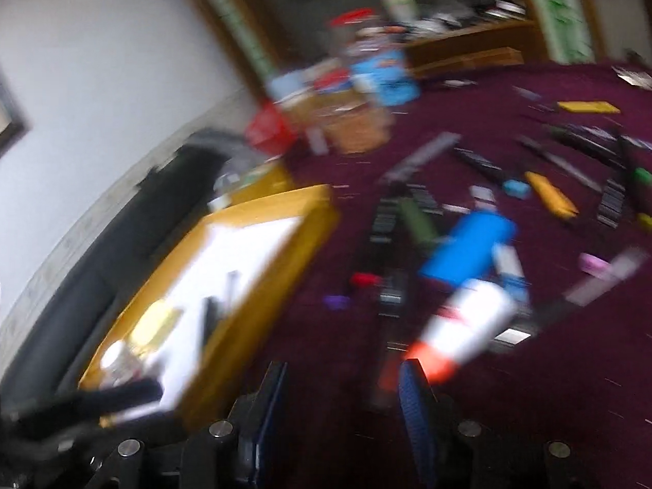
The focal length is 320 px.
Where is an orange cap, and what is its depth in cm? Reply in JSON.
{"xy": [437, 367], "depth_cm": 15.9}
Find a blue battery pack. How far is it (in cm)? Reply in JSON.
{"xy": [465, 258], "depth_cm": 19.8}
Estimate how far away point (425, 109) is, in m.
0.497
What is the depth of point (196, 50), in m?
1.353
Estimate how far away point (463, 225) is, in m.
0.218
